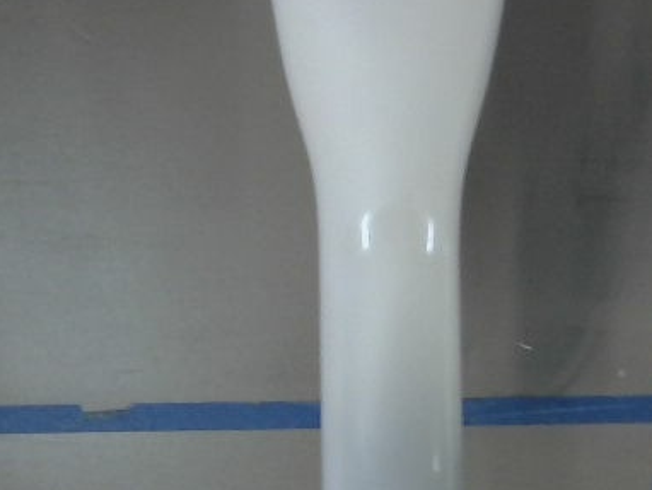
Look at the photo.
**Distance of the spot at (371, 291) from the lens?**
12.8 centimetres.

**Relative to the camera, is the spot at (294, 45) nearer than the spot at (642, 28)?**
Yes.

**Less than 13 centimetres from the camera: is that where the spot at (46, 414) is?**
No.

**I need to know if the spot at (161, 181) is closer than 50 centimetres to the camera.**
Yes.

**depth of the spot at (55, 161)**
22.6 centimetres.

